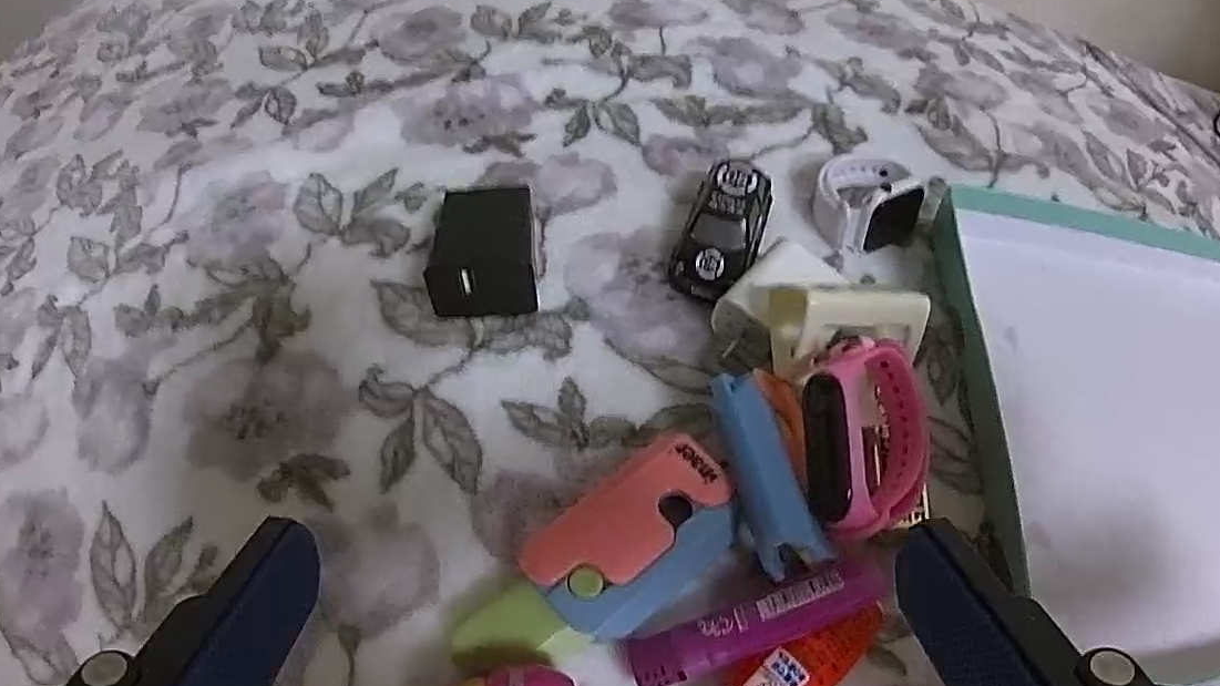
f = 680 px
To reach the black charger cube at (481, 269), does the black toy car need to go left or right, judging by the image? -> left
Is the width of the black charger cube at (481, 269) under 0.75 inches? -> No.
